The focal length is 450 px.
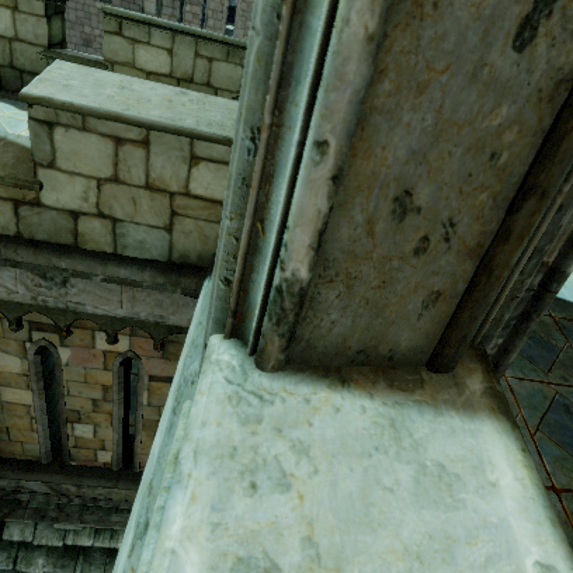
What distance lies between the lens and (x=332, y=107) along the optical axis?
61 centimetres

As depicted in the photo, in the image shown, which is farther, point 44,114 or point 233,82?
point 233,82

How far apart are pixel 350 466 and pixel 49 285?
15.4 ft

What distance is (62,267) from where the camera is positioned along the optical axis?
4452mm

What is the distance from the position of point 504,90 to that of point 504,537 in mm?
685

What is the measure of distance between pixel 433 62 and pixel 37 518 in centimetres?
886

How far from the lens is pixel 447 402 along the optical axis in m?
0.92

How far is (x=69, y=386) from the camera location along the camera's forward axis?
618cm

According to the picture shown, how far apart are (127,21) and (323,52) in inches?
271

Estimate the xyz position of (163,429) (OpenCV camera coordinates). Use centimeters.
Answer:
(-73, 84, 301)

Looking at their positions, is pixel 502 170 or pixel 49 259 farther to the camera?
pixel 49 259

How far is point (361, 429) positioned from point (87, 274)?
425 cm

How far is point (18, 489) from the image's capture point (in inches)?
301

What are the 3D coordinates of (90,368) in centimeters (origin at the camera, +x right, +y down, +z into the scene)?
(-234, 94, 594)

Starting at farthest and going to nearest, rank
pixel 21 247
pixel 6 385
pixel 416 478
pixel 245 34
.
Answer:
1. pixel 245 34
2. pixel 6 385
3. pixel 21 247
4. pixel 416 478

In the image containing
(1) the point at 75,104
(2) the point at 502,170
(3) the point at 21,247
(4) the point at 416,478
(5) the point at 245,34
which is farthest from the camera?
(5) the point at 245,34

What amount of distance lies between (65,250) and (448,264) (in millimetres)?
4314

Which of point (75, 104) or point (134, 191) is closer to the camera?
point (75, 104)

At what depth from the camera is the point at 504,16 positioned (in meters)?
0.54

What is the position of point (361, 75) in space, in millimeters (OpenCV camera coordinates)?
(105, -295, 584)

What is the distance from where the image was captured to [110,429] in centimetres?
674

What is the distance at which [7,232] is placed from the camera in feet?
14.5

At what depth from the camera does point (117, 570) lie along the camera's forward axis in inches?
96.6
